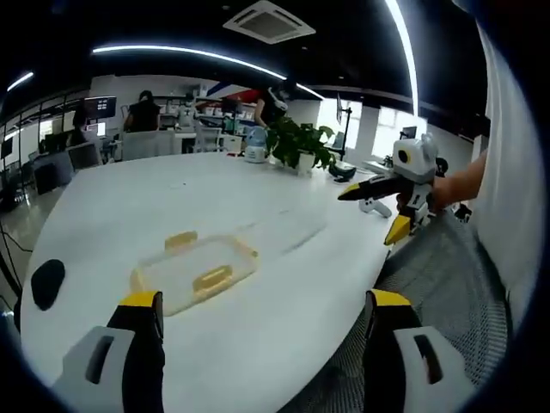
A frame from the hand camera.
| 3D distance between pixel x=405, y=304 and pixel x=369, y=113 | 613.1 centimetres |
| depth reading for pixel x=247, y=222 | 40.0 centimetres |
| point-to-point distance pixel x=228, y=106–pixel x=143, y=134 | 331.5 centimetres |
